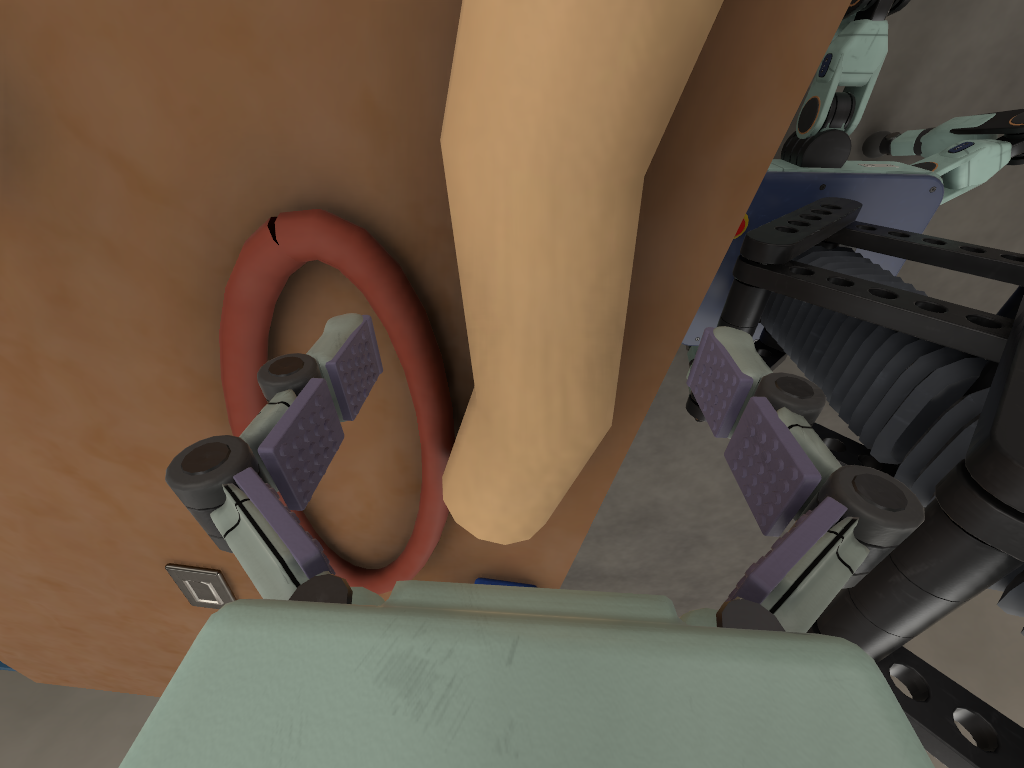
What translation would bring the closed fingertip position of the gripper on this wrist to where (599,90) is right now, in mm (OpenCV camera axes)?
(13, -57, -42)

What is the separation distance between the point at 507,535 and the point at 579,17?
0.205 metres

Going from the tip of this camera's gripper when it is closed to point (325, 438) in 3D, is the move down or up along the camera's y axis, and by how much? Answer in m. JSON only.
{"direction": "down", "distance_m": 0.026}

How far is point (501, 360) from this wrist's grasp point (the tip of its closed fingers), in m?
0.017

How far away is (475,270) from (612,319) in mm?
51

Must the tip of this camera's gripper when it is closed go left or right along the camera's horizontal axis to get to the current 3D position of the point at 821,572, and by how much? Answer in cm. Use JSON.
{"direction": "right", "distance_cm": 4.7}

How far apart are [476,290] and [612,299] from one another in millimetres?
46

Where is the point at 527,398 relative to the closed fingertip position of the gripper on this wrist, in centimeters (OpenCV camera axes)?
(-0.2, 1.8, 1.7)

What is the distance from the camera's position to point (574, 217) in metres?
0.116

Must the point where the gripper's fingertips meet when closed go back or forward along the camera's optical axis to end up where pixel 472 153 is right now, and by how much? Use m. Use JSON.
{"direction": "back", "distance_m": 0.027}

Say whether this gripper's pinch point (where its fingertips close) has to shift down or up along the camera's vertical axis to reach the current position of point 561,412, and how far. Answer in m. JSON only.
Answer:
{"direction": "down", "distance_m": 0.023}

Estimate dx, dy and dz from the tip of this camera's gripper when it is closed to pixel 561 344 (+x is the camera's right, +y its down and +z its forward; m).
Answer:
(0.009, -0.001, 0.001)

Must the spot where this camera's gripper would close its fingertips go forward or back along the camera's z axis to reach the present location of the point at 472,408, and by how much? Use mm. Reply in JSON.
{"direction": "forward", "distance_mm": 55}

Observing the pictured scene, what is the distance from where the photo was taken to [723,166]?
0.166 m

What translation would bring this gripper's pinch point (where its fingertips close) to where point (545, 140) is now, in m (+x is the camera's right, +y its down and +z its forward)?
(0.001, -0.049, -0.035)

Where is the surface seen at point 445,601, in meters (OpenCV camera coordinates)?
(-0.009, 0.028, 0.053)

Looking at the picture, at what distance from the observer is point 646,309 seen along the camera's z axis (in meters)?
0.206

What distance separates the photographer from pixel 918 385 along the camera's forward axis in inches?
15.57

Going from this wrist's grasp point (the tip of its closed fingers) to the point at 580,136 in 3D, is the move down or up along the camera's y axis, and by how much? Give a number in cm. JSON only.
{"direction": "up", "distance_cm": 5.0}

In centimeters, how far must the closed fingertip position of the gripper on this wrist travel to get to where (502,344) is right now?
1.3
